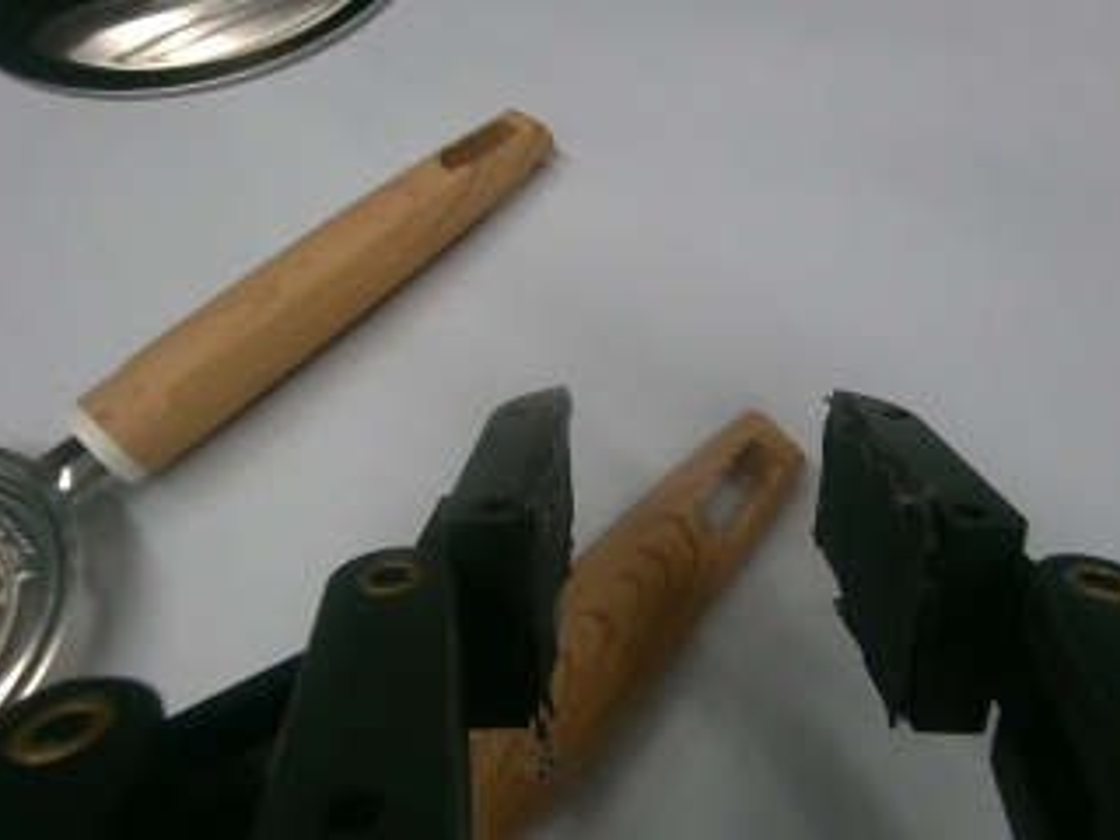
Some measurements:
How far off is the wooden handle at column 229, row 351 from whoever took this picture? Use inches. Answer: 5.9
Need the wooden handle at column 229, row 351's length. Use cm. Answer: 12.1
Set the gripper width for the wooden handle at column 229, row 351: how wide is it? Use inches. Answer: 0.8
